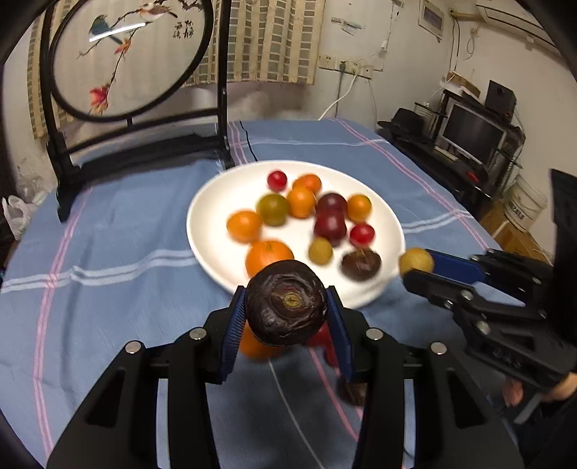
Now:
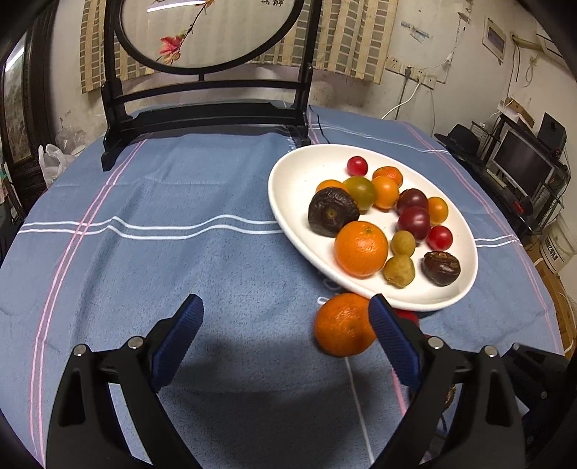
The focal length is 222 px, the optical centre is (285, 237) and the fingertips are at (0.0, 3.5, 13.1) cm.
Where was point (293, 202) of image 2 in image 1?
[214, 229]
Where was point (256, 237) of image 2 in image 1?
[184, 267]
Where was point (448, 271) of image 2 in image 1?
[365, 267]
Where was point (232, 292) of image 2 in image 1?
[168, 317]
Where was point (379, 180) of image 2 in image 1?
[293, 192]
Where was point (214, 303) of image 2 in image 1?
[156, 328]
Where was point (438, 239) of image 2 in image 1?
[359, 236]
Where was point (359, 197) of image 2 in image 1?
[270, 214]
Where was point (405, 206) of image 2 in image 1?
[321, 211]
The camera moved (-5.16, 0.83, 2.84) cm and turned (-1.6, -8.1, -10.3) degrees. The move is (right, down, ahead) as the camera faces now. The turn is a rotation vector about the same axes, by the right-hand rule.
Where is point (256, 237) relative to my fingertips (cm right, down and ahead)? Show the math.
Match in image 1: (184, 267)
Lens distortion: too large to triangulate
Depth ≈ 20.3 cm
Right of the camera = (x - centre x) × depth / focal length = (256 - 285) × 20.3 / 222 = -2.7 cm
Down from the camera = (y - centre y) × depth / focal length = (237 - 237) × 20.3 / 222 = 0.0 cm
Offset = (right, down, depth) - fingertips = (-2.7, 0.0, 20.3) - (0.0, 3.5, 13.1) = (-2.7, -3.5, 7.2) cm
Between the fingers? no
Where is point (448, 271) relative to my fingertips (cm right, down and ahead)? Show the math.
Match in image 1: (365, 267)
Lens distortion: too large to triangulate
Depth ≈ 16.3 cm
Right of the camera ≈ 15.1 cm
Down from the camera ≈ 3.1 cm
Offset = (right, down, depth) - fingertips = (15.1, 3.1, 16.3) - (0.0, 3.5, 13.1) = (15.1, -0.4, 3.2) cm
Between the fingers? no
